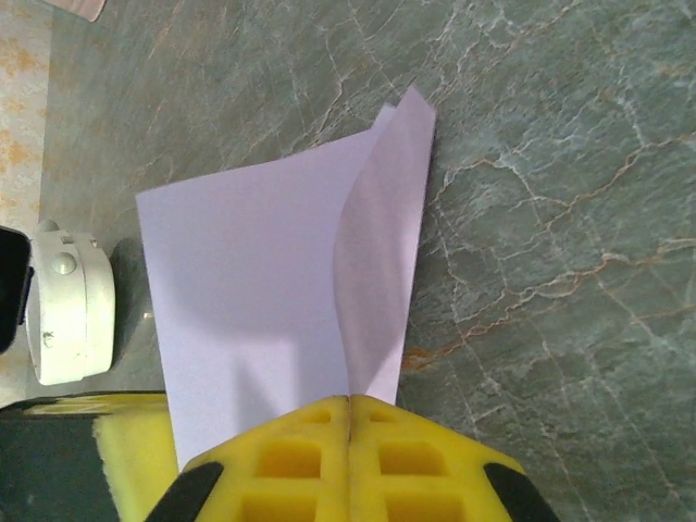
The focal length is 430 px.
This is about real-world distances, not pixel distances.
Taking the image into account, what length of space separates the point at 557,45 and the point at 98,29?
444mm

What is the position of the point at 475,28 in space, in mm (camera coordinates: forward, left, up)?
(112, -33, 61)

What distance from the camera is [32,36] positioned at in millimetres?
620

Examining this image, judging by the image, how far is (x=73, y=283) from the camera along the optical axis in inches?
9.93

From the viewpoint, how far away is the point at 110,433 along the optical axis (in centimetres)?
10.1

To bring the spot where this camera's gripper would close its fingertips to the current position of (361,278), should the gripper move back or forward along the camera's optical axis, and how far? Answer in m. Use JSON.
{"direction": "forward", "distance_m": 0.030}

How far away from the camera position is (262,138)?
18.0 cm

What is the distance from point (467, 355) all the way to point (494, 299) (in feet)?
0.052

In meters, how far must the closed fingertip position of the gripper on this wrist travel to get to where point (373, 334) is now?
0.031

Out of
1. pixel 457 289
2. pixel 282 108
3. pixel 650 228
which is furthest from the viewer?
pixel 282 108

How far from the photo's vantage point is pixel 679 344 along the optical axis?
0.077 m

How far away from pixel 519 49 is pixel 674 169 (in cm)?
4.6

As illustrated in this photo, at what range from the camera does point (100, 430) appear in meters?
0.101

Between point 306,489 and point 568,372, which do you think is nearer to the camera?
point 306,489

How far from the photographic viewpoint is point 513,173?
4.01 inches

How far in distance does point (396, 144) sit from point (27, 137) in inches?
27.10

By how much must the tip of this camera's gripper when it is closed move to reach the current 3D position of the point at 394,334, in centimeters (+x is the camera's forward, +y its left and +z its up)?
(2.7, -1.1, 1.3)

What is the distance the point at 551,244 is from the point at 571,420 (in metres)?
0.038

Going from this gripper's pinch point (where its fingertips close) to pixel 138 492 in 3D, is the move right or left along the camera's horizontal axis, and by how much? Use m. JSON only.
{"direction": "left", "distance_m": 0.051}

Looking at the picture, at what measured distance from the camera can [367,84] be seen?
0.456 ft

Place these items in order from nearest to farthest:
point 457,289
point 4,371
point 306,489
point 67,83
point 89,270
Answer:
1. point 306,489
2. point 457,289
3. point 89,270
4. point 67,83
5. point 4,371

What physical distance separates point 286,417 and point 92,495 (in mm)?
57

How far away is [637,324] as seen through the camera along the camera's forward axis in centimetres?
8.2

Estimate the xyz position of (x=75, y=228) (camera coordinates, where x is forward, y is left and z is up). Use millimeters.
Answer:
(394, 259, 27)

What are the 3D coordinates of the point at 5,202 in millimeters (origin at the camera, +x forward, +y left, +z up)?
(572, 471, 74)

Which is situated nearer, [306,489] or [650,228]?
[306,489]

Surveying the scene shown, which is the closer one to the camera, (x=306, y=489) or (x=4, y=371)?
(x=306, y=489)
